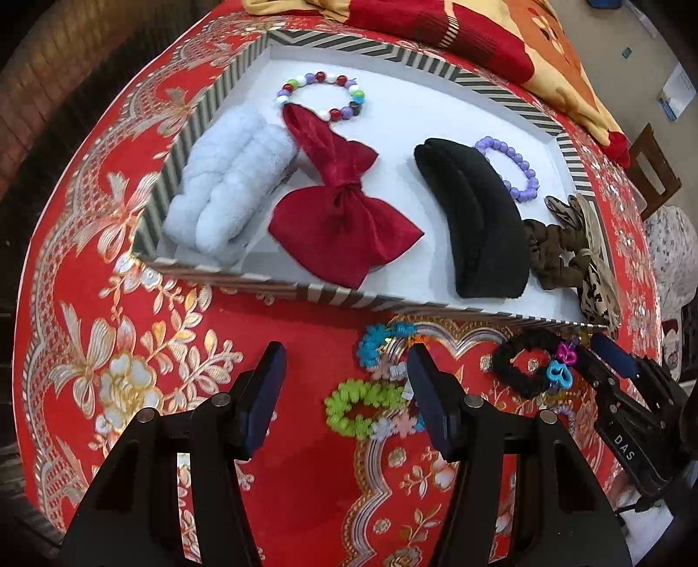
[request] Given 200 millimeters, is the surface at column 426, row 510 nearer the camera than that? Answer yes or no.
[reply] yes
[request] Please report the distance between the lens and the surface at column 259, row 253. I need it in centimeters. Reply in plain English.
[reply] From where the picture was taken, the surface at column 259, row 253 is about 13.6 centimeters away.
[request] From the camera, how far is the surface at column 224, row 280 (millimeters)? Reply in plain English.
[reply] The distance from the camera to the surface at column 224, row 280 is 107 millimeters.
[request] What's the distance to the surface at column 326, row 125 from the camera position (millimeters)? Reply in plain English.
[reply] The depth of the surface at column 326, row 125 is 135 millimeters.
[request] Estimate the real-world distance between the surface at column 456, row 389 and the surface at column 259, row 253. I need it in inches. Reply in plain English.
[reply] A straight line from the surface at column 456, row 389 to the surface at column 259, row 253 would be 4.4 inches long.
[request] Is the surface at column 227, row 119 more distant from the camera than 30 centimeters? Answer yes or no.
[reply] no
